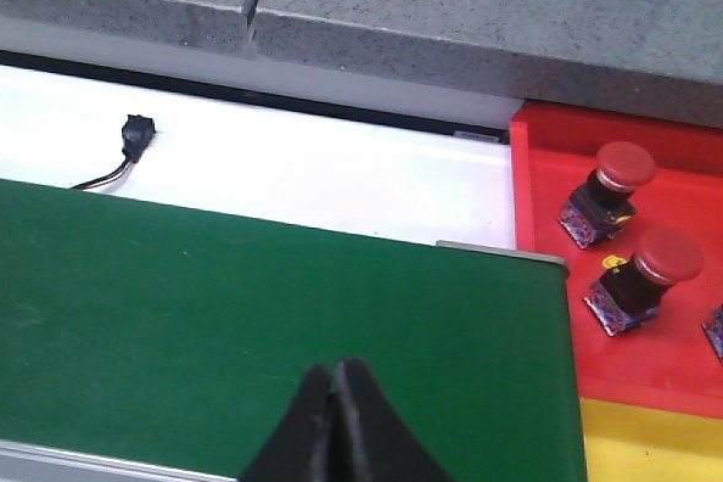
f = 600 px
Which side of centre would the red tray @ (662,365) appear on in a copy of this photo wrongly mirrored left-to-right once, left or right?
Left.

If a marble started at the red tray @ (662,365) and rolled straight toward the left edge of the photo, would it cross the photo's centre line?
Yes.

